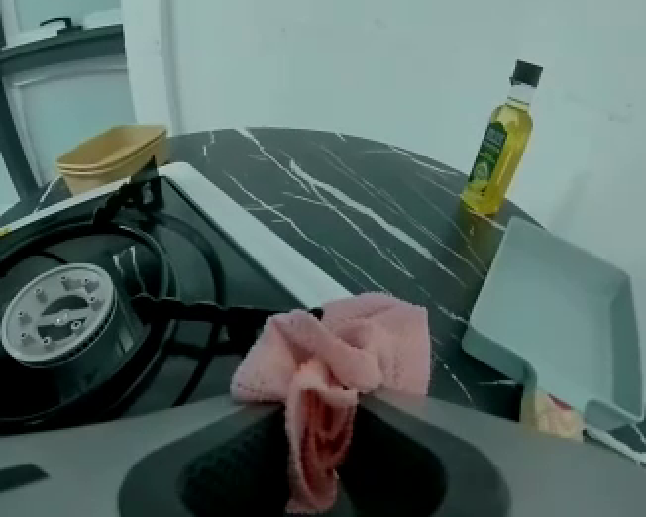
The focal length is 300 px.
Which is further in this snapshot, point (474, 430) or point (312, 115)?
point (312, 115)

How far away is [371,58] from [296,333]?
81.1cm

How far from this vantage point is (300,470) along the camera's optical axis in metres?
0.089

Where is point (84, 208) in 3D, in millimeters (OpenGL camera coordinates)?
(-186, 36, -196)

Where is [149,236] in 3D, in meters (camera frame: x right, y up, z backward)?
(-0.107, 0.013, -0.171)

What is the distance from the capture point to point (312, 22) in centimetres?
62.5

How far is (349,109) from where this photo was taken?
2.546ft

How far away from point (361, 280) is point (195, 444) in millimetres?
235

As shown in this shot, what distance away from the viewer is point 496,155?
0.345 m

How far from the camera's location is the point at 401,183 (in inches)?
17.76

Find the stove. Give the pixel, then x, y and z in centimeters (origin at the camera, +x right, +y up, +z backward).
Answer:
[66, 311], at (-14.4, -3.2, -13.8)

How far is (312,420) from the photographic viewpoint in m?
0.092

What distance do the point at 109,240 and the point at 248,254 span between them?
9.4cm

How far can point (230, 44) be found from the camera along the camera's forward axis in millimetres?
654

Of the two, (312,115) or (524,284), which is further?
(312,115)

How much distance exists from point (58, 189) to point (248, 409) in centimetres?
50.2

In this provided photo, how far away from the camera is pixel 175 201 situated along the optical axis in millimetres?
214

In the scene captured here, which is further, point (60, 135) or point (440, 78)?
point (60, 135)
